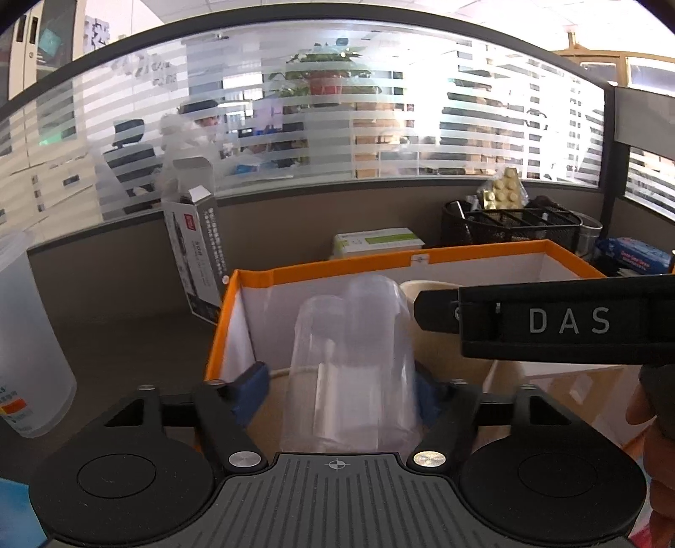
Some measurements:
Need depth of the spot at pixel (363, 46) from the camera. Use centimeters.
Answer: Estimated at 26.8 cm.
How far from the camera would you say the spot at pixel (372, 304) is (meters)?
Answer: About 0.130 m from the camera.
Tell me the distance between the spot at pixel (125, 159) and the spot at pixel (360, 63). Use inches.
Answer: I get 11.1 in.
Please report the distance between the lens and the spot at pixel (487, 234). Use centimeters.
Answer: I'd estimate 30.6 cm.
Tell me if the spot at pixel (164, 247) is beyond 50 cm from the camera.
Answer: nope
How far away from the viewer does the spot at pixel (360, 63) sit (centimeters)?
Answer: Maybe 27.8 cm.
